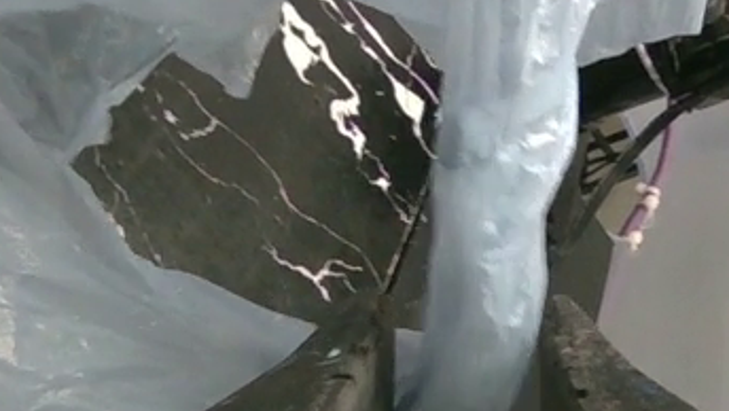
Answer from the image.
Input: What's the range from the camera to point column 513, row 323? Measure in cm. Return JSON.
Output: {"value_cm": 11.4}
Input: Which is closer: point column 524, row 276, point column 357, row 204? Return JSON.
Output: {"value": "point column 524, row 276"}
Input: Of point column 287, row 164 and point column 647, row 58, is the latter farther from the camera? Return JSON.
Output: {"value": true}
